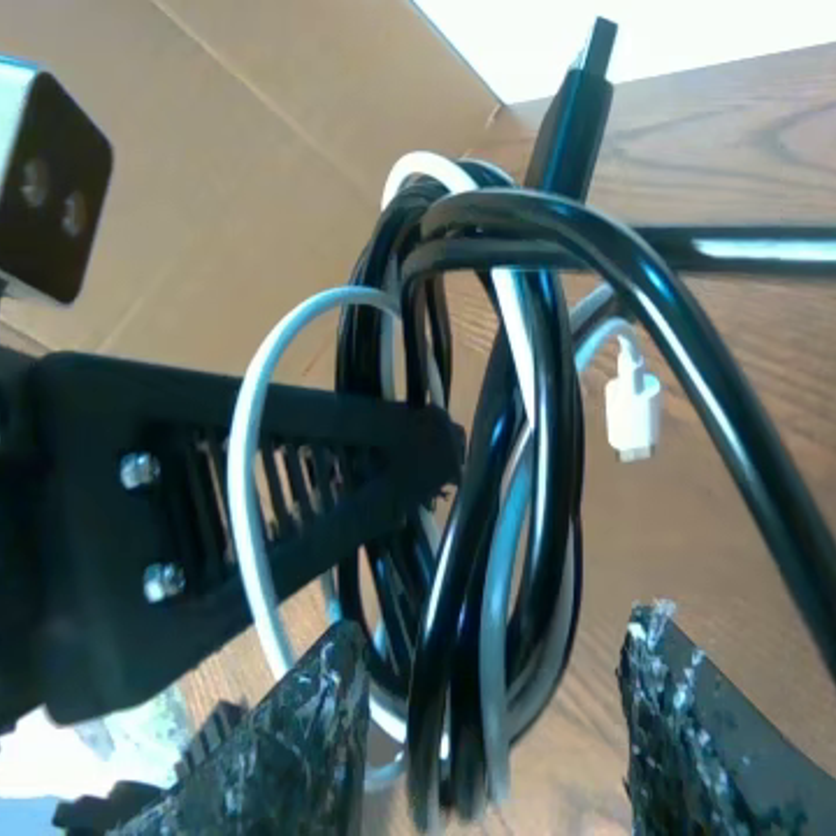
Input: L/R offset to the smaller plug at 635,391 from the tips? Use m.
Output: Right: 0.029 m
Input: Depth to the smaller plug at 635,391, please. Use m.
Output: 0.140 m
